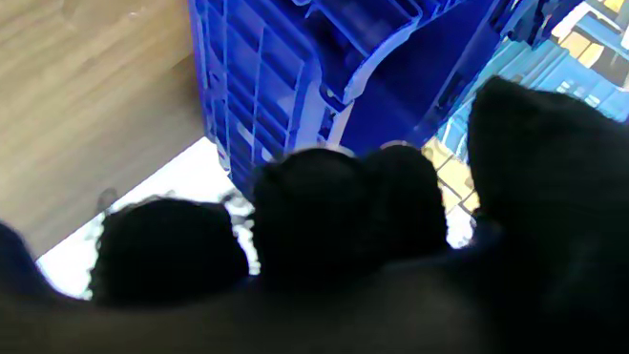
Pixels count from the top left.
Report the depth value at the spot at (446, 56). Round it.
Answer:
45 cm.
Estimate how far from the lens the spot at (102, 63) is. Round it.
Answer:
36 cm.
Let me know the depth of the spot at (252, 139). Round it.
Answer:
38 cm.
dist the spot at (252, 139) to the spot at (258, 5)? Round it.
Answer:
13 cm.
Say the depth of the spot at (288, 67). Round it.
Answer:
28 cm.
